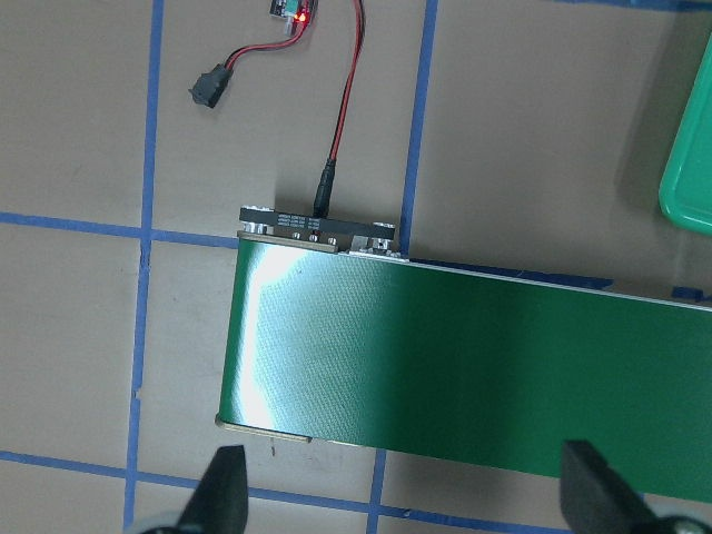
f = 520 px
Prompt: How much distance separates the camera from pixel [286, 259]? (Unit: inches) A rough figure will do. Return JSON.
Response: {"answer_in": 16}

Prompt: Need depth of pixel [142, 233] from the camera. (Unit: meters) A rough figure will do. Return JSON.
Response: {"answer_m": 0.48}

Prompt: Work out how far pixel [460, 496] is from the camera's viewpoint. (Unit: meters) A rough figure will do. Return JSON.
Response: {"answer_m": 0.48}

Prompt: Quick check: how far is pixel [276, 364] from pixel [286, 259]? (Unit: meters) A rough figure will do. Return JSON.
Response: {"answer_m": 0.08}

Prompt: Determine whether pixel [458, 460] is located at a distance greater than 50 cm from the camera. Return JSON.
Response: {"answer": false}

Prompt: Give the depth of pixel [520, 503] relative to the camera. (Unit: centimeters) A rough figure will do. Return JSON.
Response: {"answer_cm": 48}

